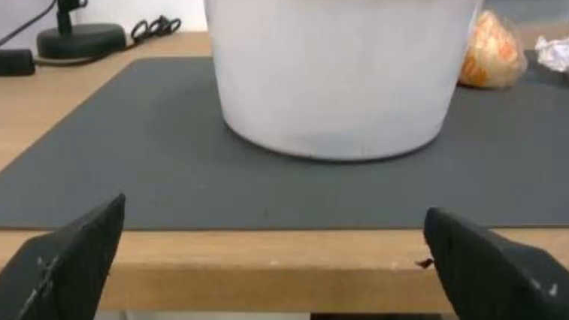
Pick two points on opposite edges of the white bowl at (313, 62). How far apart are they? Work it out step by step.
Actual size ≈ 17.3 cm
Edge pixels: (214, 65), (462, 60)
Apparent size = √((462 − 214)² + (65 − 60)²) = 248 px
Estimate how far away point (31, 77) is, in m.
0.459
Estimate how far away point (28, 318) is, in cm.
7.3
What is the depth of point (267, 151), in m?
0.271
